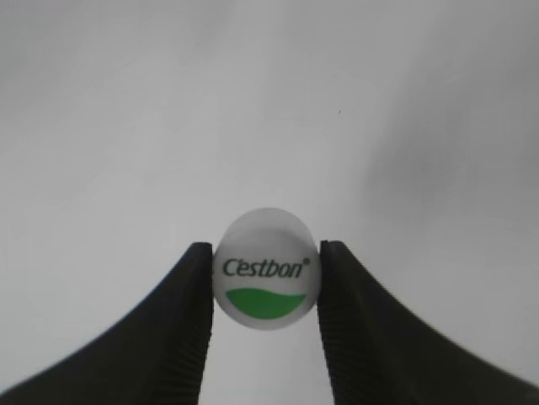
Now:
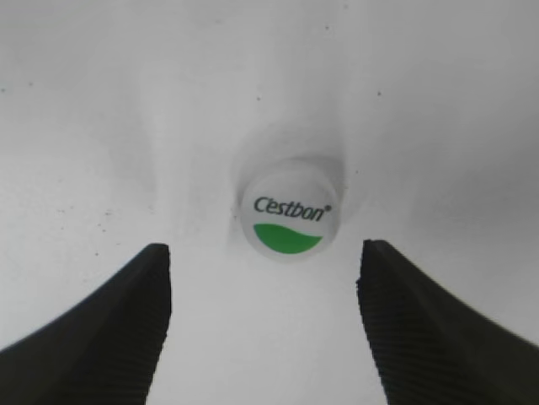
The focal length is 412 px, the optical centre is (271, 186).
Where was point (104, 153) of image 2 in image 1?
[170, 134]
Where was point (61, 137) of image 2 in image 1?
[143, 122]
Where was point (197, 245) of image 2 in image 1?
[222, 201]
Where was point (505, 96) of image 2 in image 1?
[414, 122]
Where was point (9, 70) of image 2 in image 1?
[117, 76]
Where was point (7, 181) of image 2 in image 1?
[99, 148]
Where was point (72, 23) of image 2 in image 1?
[164, 52]
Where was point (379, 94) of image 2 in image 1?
[344, 114]
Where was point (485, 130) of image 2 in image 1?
[403, 141]
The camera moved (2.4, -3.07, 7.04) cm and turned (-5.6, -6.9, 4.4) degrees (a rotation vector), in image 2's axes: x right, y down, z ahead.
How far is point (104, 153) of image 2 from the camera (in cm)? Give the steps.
Match in image 1: (170, 134)
Lens distortion: small
Without the rotation = (170, 134) rotated by (5.6, 6.9, -4.4) degrees = (215, 100)
Parallax in x = 215 - 104 = 111 px
Pixels from centre = 215 - 271 = -56 px
Depth = (focal length × move right - pixels from centre × move ahead) / parallax = (412 × 2.4 - (-56) × 7.04) / 111 = (988.8 - (-394.24)) / 111 = 1383.04 / 111 = 12.5 cm
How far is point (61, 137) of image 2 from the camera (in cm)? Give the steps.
Match in image 1: (143, 122)
Lens distortion: small
Without the rotation = (143, 122) rotated by (5.6, 6.9, -4.4) degrees = (188, 91)
Parallax in x = 188 - 61 = 127 px
Pixels from centre = 188 - 271 = -83 px
Depth = (focal length × move right - pixels from centre × move ahead) / parallax = (412 × 2.4 - (-83) × 7.04) / 127 = (988.8 - (-584.32)) / 127 = 1573.12 / 127 = 12.4 cm
